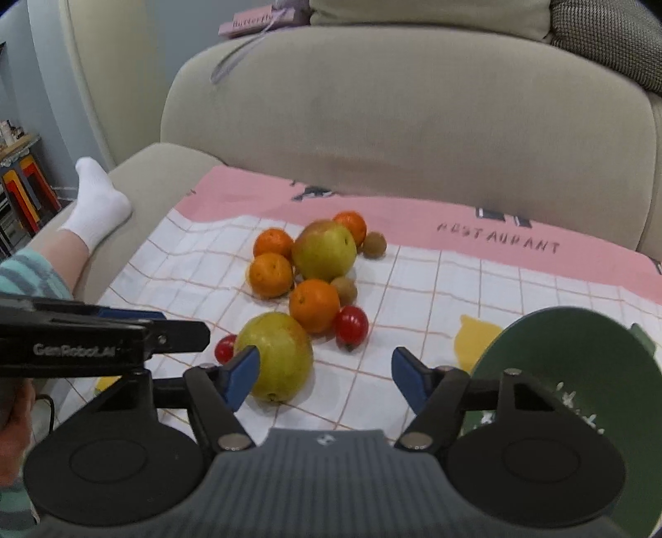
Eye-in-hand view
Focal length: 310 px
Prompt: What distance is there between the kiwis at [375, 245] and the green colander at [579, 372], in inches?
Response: Around 10 in, point to point.

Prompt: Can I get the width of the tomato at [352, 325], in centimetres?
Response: My estimate is 3 cm.

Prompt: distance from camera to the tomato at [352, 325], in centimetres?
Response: Roughly 26 cm from the viewpoint.

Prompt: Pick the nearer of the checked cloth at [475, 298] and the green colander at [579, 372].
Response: The green colander is closest.

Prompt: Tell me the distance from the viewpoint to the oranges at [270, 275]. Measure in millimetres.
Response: That's 303 mm.

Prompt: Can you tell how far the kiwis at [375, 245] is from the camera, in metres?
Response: I'd estimate 0.34 m.

